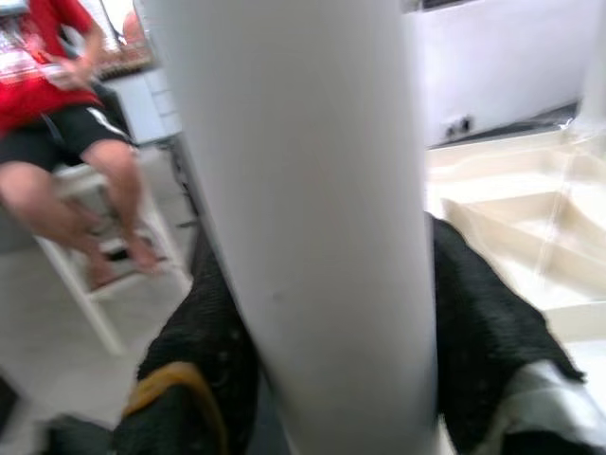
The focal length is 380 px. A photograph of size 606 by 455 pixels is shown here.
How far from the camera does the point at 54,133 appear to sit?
97.3 centimetres

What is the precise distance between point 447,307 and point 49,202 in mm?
1074

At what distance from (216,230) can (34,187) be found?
1048 mm

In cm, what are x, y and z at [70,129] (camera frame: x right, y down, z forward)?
(-58.6, -23.5, 96.2)

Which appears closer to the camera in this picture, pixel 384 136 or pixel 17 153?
pixel 384 136

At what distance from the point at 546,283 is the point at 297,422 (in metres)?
0.257

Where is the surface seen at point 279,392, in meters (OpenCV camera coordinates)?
(-0.004, 0.029, 0.066)

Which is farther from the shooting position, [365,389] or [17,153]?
[17,153]

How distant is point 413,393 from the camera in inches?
2.39

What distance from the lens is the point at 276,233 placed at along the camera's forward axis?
5.2 centimetres

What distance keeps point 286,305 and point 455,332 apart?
0.028m

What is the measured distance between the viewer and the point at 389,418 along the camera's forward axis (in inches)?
2.42

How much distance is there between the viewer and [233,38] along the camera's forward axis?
48 mm

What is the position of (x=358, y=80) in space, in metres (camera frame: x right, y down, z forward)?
(0.007, -0.019, 0.051)

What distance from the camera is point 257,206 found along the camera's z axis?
0.052 metres

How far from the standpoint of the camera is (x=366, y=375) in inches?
2.25

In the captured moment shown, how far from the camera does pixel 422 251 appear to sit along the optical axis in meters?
0.056

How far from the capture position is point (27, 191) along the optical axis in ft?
2.933

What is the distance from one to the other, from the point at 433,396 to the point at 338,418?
1.6cm

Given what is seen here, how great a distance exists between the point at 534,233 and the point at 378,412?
0.280m
